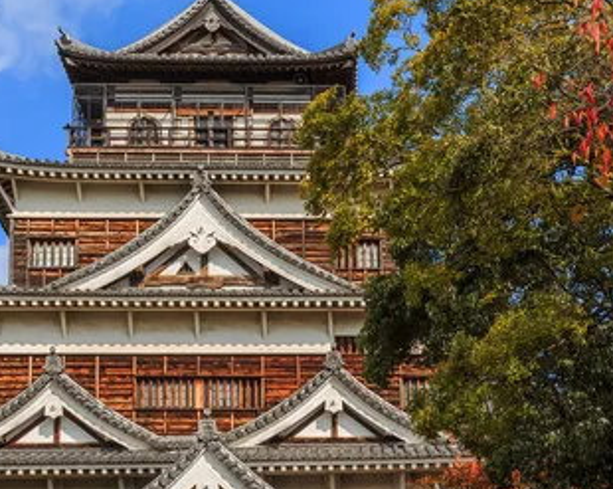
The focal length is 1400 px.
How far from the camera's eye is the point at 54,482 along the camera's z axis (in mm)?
29179

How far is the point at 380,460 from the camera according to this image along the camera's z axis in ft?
93.7

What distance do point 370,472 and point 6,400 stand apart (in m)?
8.45

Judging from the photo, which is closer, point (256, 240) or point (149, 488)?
point (149, 488)

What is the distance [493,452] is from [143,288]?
632 inches

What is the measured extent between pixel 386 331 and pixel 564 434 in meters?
3.11

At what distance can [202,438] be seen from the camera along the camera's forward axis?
21555 mm

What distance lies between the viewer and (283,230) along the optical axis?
3480cm

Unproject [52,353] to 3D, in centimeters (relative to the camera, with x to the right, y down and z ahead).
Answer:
(-557, 239, 3087)

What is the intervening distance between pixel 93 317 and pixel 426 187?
1769 centimetres

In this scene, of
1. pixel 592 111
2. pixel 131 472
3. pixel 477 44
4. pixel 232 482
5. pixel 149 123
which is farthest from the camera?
pixel 149 123

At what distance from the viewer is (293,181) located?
113 ft

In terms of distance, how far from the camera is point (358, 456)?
94.3 ft

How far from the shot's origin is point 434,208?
49.1 ft

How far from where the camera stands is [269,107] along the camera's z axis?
3803cm

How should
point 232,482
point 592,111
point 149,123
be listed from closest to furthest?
point 592,111
point 232,482
point 149,123

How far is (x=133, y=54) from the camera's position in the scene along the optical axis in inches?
1473

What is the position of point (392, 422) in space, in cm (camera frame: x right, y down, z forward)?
(180, 373, 2941)

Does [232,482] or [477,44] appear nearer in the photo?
[477,44]

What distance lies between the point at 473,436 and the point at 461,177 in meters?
3.80

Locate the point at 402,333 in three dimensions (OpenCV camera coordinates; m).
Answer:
(1.26, 1.17, 18.36)

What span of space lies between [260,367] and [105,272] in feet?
13.5

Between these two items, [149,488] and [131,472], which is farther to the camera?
[131,472]
